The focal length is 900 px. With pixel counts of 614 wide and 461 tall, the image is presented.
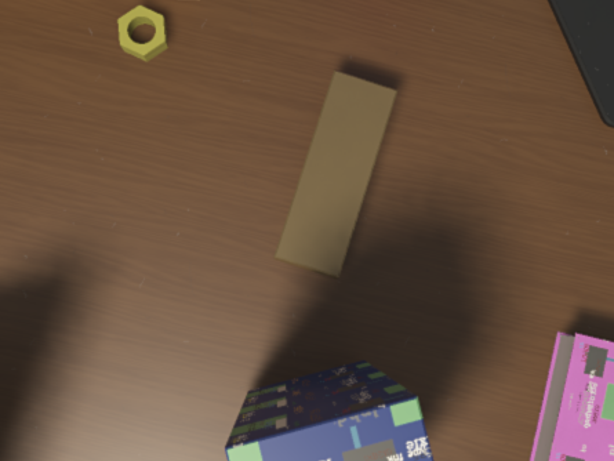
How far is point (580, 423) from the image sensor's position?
1.601 ft

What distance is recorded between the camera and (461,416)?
0.521 metres

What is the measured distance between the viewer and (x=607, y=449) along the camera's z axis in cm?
48.7

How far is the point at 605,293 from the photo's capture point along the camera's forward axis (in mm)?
529

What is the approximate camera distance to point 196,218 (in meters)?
0.526

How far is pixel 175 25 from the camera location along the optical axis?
0.535 m

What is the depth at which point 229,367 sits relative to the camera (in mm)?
520

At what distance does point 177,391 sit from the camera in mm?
518

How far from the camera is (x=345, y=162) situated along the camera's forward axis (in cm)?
50.0
